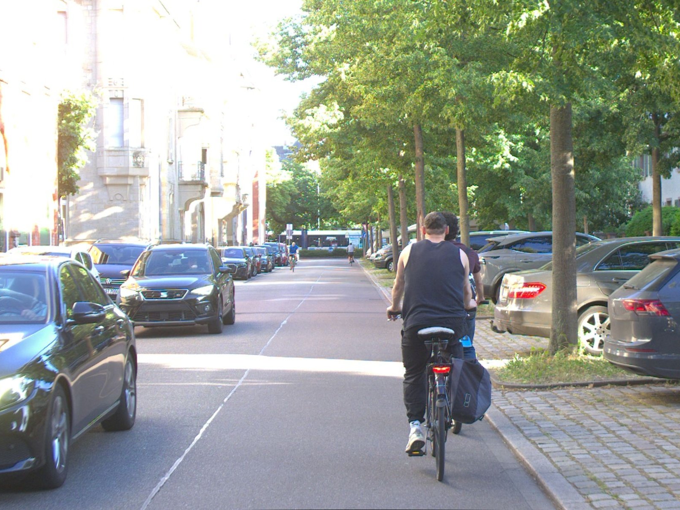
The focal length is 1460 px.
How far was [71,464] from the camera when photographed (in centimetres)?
904

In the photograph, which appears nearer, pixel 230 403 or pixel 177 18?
pixel 230 403

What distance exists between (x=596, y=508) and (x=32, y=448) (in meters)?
3.33

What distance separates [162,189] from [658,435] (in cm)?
5195

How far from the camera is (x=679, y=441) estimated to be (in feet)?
35.3

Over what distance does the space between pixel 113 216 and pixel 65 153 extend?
17.8 meters

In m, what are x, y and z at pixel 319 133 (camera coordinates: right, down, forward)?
(-0.54, -3.27, 39.34)

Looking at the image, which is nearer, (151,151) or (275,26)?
(275,26)

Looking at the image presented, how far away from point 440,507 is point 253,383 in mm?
7611

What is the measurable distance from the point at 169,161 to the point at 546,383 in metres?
50.8

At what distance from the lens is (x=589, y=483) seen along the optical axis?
913cm

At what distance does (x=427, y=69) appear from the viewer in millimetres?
25888

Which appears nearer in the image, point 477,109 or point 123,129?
point 477,109

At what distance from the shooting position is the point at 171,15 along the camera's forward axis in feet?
214

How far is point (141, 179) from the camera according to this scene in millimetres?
59004

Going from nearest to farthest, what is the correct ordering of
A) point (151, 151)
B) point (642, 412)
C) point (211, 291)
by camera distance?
point (642, 412) < point (211, 291) < point (151, 151)

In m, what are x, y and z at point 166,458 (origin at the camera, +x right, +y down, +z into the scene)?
(-1.23, 1.43, 10.37)

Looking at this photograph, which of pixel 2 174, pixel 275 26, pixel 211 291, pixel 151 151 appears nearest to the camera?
pixel 211 291

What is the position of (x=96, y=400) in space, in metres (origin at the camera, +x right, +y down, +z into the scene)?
(-1.67, 0.99, 10.01)

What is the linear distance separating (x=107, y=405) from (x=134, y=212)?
49.3 metres

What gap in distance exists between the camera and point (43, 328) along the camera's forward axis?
9738 millimetres

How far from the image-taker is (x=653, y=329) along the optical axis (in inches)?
502

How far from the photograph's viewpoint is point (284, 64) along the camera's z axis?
39.7 metres
